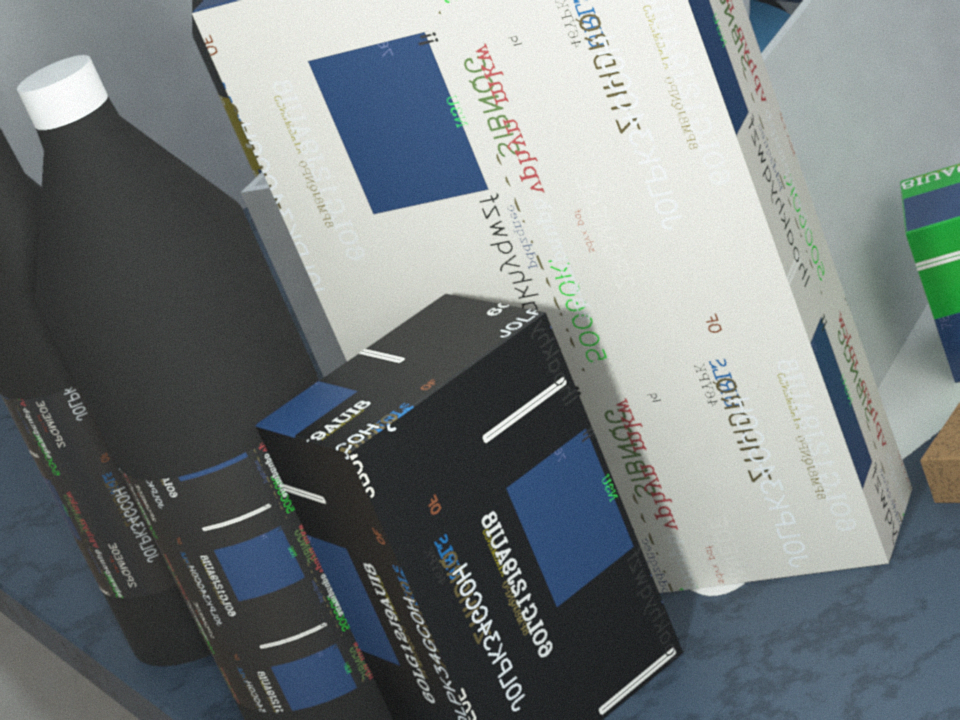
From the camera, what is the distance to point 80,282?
0.951m

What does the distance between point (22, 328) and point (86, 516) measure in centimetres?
9.9

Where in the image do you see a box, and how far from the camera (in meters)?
(472, 522), 0.957 meters

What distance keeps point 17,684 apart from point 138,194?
822 mm

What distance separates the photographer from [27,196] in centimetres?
111.0

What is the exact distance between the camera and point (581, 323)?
1.019 meters

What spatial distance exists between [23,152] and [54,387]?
544mm

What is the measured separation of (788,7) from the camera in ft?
4.775

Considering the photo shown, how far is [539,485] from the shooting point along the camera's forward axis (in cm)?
97.4

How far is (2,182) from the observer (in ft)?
3.623

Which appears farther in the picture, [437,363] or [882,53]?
[882,53]

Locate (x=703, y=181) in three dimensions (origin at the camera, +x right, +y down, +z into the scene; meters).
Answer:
(0.086, -0.069, 0.967)

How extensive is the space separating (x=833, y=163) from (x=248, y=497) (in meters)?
0.333

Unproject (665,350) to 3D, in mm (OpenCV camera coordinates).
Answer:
(75, -4, 1013)

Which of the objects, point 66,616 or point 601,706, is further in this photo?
point 66,616

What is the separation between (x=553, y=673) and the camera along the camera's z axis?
991 mm

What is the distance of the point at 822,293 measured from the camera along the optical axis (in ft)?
3.324

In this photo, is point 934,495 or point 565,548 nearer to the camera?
point 565,548
